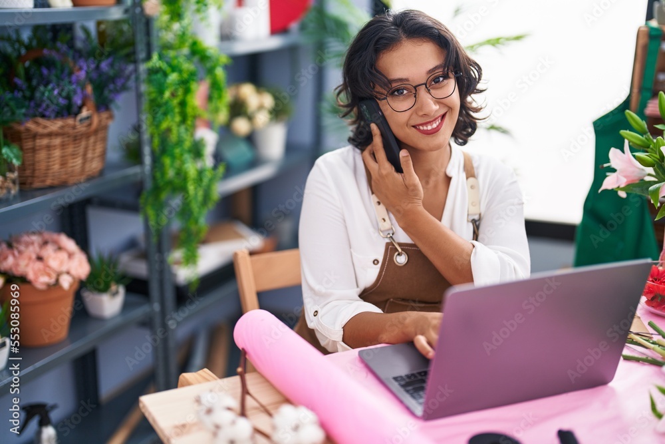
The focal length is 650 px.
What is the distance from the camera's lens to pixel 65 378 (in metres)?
2.21

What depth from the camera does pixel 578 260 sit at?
82.3 inches

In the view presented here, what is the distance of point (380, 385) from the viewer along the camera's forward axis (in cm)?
93

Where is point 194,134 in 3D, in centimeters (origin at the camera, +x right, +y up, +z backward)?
(-47, 30, -221)

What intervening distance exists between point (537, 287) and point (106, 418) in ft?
6.30

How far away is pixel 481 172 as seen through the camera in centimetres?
150

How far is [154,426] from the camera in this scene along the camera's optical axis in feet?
2.83

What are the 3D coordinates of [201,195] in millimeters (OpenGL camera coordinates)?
(-438, 89, -2164)

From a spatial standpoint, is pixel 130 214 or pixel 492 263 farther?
pixel 130 214

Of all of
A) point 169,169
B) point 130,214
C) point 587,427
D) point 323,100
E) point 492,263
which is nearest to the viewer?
point 587,427

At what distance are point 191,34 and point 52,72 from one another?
568 mm

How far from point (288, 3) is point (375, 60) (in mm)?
1454

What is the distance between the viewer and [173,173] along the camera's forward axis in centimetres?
204

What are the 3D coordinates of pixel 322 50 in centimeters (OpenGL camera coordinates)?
(-4, 75, -283)

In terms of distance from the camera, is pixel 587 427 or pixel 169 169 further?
pixel 169 169

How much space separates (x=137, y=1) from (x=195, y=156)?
0.52m

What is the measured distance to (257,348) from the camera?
958mm

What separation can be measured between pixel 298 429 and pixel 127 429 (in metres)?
1.69

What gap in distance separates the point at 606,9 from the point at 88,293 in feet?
7.03

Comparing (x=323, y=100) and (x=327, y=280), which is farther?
(x=323, y=100)

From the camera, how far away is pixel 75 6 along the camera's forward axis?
67.6 inches

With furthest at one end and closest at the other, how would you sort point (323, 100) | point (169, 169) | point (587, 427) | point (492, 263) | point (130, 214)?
point (323, 100) → point (130, 214) → point (169, 169) → point (492, 263) → point (587, 427)

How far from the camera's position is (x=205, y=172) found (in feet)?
7.12
